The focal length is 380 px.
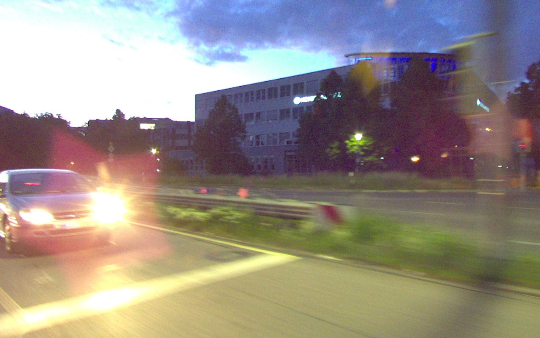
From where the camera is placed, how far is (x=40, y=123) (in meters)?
66.1

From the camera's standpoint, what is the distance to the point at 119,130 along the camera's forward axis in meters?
71.0

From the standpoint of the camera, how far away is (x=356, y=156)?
30722mm

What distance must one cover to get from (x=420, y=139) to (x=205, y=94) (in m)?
48.7

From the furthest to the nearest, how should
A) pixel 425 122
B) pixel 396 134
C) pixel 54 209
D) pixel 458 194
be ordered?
pixel 396 134
pixel 425 122
pixel 458 194
pixel 54 209

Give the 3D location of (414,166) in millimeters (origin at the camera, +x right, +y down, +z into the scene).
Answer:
(16360, -321, 41342)

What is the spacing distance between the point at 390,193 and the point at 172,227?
1448 cm

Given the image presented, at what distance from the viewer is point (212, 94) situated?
70.3 meters

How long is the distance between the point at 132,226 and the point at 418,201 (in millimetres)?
11696

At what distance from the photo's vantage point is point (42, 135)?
61.2 meters

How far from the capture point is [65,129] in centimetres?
7731

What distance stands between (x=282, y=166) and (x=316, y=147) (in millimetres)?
12847

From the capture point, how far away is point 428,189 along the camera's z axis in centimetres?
2093

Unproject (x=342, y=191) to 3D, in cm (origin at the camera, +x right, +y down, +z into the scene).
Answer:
(436, 133, 2234)

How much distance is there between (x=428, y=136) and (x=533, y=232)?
82.1ft

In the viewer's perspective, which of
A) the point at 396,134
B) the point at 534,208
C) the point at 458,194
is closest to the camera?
the point at 534,208

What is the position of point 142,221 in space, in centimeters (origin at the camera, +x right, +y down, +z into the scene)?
(-360, 145, 1098)

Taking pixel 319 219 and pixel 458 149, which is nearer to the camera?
pixel 319 219

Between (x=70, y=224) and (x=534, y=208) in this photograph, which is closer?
(x=70, y=224)

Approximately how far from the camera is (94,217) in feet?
23.8

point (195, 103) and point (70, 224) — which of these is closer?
point (70, 224)

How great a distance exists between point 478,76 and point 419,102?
32.0 m

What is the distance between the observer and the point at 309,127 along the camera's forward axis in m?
40.3
